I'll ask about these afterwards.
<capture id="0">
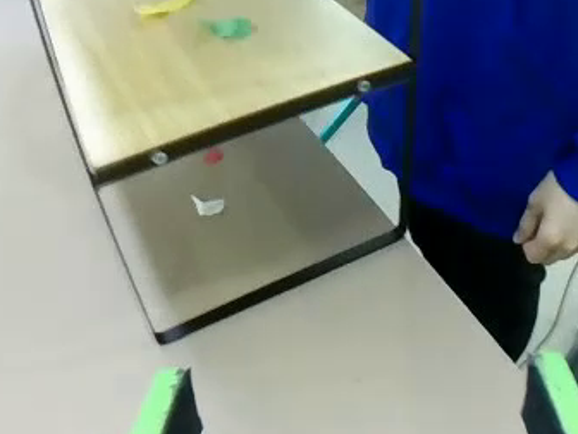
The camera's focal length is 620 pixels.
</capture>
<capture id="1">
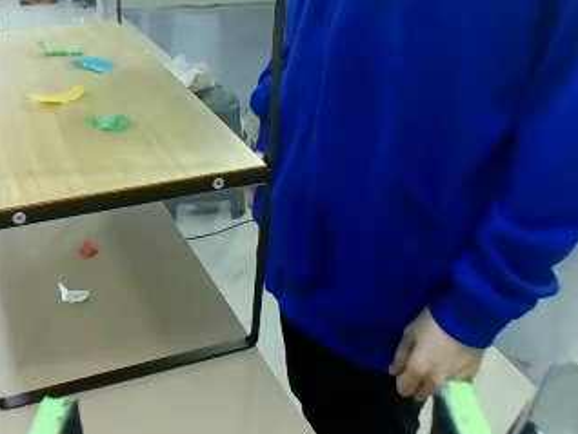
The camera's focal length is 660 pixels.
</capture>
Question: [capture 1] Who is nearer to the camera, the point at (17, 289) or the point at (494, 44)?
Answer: The point at (494, 44)

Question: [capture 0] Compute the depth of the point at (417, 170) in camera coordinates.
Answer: 0.695 metres

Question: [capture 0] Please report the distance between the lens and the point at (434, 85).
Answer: 0.608 metres

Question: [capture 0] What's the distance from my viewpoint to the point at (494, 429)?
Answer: 0.361 metres

